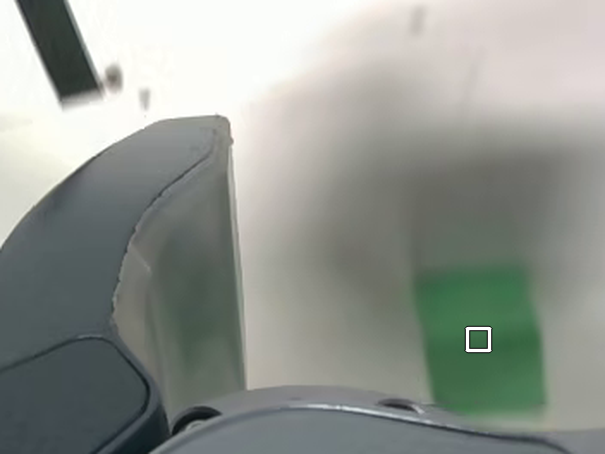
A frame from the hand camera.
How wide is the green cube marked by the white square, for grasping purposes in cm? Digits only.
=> 4.1
